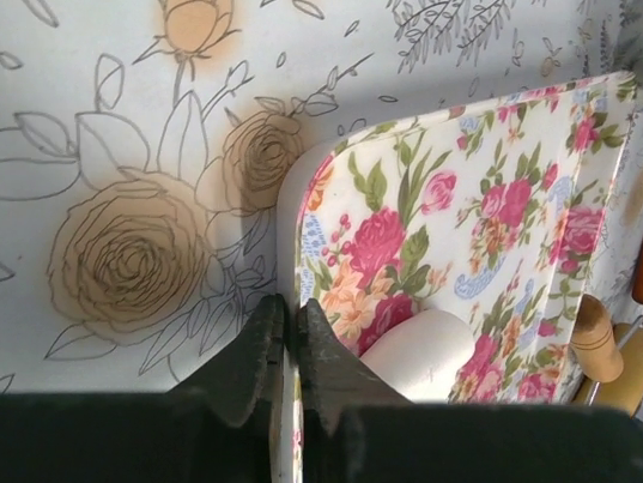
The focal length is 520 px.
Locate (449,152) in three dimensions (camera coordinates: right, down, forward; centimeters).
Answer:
(4.5, -3.1, 18.4)

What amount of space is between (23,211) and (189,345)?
0.057 m

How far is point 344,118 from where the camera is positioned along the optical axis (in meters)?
0.147

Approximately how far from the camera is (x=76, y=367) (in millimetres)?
115

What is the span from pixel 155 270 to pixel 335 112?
65 mm

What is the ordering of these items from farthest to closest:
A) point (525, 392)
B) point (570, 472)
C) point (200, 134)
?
point (525, 392) > point (200, 134) > point (570, 472)

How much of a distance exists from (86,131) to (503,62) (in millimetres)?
154

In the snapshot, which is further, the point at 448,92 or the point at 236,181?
the point at 448,92

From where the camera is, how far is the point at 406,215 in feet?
0.587

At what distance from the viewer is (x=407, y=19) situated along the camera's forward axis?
151mm

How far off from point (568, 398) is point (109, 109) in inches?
16.91

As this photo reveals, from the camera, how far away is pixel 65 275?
0.106 meters

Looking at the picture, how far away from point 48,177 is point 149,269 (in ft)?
0.104

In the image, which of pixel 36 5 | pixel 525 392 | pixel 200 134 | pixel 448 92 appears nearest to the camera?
pixel 36 5

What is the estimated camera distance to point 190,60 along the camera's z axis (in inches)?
4.32

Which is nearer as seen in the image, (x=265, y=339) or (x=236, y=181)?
(x=265, y=339)

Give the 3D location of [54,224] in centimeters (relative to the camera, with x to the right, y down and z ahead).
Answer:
(-5.4, -0.3, 10.1)

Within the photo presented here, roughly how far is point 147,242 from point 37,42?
1.84 inches

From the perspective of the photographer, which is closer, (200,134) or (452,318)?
(200,134)

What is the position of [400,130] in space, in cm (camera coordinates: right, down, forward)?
(2.2, -3.1, 14.7)

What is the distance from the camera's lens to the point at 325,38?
133 millimetres

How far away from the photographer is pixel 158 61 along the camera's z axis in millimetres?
105

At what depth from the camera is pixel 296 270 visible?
0.135 meters
